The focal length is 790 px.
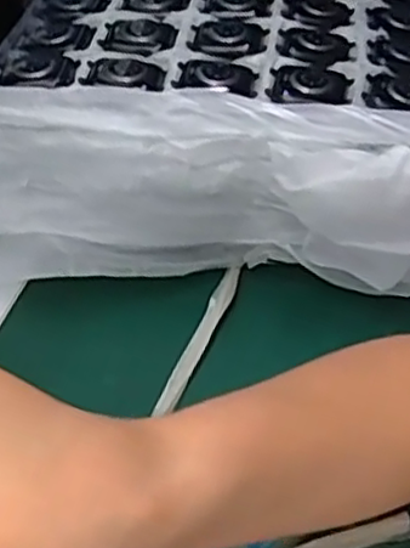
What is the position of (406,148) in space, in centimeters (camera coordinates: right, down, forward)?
(10.7, -6.6, 41.2)

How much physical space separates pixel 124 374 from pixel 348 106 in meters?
0.200

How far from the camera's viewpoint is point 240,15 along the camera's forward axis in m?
0.489

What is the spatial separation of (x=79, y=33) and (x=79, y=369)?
206 millimetres

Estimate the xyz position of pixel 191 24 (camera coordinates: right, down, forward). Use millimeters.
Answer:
(-8, -153, 490)

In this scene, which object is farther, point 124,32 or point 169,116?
point 124,32

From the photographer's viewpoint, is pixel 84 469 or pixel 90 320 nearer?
pixel 84 469

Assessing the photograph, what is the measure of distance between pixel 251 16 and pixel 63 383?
0.249 metres

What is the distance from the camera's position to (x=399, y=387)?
31.4 cm

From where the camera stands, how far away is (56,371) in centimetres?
45.8

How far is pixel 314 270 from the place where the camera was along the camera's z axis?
481 mm

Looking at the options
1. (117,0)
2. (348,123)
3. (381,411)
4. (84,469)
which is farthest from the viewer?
(117,0)

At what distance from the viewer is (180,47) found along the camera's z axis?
1.549 feet

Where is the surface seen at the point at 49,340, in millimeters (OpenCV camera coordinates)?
(-90, 39, 462)

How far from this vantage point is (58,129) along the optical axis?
1.452 feet

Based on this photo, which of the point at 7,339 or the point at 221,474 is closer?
the point at 221,474

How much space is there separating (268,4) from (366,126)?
5.35 inches

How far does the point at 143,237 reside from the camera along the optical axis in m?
0.493

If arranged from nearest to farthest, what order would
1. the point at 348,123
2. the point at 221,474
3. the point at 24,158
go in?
the point at 221,474 → the point at 348,123 → the point at 24,158

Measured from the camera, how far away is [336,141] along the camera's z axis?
16.55 inches

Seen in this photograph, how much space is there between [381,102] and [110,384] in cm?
22.1

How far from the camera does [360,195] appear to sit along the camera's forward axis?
1.375ft

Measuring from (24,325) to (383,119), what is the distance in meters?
0.233
